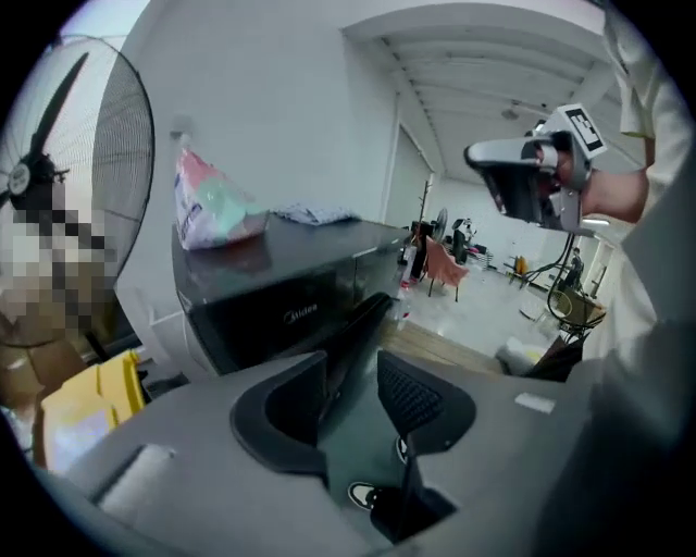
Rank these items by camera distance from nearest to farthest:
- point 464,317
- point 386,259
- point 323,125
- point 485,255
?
point 386,259 → point 323,125 → point 464,317 → point 485,255

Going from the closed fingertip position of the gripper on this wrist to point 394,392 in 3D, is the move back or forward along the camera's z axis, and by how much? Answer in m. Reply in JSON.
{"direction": "back", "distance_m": 0.032}

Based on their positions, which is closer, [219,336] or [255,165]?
[219,336]

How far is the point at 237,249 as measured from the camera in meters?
0.183

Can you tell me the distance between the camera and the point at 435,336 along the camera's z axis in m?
1.485

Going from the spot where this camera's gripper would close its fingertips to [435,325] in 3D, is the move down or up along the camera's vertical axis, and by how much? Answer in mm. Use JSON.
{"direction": "down", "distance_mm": 567}

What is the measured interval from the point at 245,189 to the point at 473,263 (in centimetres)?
562.6

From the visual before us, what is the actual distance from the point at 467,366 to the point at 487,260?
5.031 meters

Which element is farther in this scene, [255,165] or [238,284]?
[255,165]

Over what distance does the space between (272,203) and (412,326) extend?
161.8cm

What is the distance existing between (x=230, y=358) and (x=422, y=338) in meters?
1.629

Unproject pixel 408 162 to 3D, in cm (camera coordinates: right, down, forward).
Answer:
(91.8, -184.4, 231.2)

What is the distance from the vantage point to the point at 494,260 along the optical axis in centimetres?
444.3

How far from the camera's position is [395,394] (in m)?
0.077

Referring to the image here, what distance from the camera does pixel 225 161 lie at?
52.4cm

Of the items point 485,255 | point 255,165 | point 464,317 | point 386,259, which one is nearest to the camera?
point 386,259

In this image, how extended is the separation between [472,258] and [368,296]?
5848 mm

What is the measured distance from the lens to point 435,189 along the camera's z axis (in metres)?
4.773

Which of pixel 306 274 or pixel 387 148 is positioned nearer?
pixel 306 274

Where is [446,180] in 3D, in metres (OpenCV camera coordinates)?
(3.118, -3.146, 4.563)

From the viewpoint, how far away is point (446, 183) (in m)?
4.595

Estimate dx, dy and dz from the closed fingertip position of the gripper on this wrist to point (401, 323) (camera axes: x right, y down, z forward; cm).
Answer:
(45.8, 41.1, 136.7)

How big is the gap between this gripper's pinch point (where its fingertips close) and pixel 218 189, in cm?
25.0

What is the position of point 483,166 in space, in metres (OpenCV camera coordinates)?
(0.148, -0.122, 0.135)

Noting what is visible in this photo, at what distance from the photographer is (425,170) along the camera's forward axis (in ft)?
11.167

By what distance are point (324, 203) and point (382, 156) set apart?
1023mm

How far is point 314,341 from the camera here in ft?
0.681
